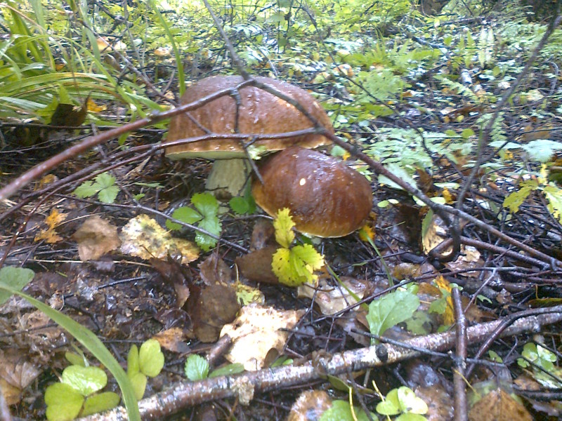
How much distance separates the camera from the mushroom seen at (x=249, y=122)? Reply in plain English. It's about 40.0 cm away.
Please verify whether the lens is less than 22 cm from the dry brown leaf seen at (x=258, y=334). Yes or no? No.
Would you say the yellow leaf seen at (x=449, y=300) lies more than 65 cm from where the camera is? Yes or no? No.
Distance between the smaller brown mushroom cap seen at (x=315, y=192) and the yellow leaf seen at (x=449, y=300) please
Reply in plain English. They're about 14.4 cm apart.
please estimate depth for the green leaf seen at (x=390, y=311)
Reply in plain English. It's roughly 31.8 cm from the lens.
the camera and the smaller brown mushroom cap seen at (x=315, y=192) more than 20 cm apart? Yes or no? Yes.
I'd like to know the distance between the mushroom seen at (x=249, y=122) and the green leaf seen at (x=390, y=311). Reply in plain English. Approximately 21.2 cm.
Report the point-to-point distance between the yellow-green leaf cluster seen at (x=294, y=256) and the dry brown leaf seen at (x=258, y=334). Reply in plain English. Best guess: 7.0 cm.
